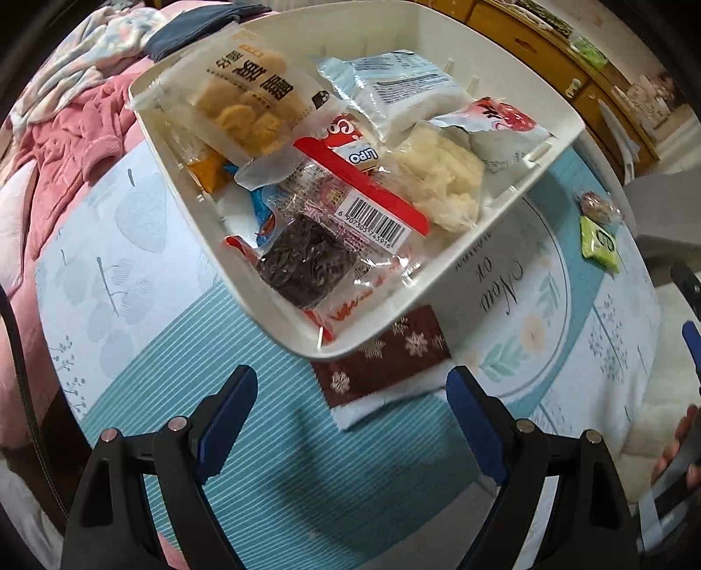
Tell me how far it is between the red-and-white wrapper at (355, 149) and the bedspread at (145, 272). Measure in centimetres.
16.8 cm

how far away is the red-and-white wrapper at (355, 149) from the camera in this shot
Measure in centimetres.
13.8 cm

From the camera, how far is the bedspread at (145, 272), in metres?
0.156 m

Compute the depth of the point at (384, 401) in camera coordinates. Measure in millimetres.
155 mm

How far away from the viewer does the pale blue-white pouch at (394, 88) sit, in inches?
6.9 in

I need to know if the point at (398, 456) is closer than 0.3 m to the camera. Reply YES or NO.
YES

